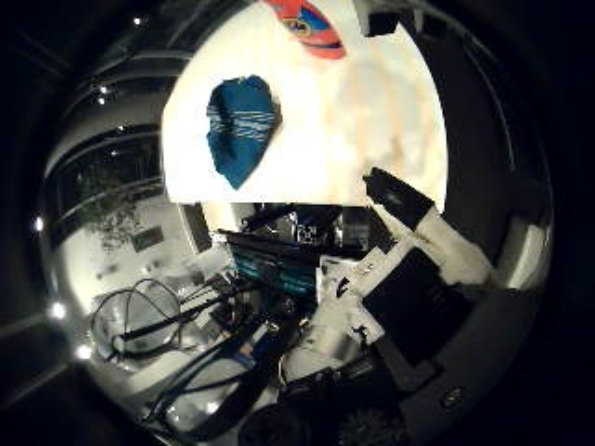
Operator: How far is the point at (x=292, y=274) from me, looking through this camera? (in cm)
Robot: 36.2 cm
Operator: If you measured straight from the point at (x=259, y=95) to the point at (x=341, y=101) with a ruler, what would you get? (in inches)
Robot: 7.0 in
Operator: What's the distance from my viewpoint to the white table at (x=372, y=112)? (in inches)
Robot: 8.0 in
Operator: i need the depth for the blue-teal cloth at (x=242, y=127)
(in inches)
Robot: 12.2 in
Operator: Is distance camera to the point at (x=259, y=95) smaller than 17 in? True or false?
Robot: True
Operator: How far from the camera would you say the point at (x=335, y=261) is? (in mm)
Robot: 274 mm
